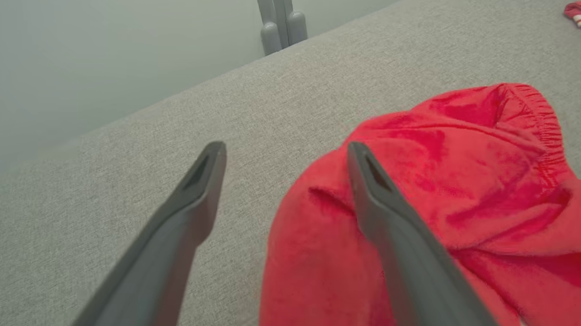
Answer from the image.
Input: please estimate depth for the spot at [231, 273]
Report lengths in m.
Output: 0.208 metres
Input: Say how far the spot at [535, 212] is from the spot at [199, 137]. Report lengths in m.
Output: 0.245 metres
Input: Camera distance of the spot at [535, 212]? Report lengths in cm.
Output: 12.9 centimetres
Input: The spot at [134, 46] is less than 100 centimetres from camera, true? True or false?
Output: true
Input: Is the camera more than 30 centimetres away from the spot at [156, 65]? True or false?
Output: true
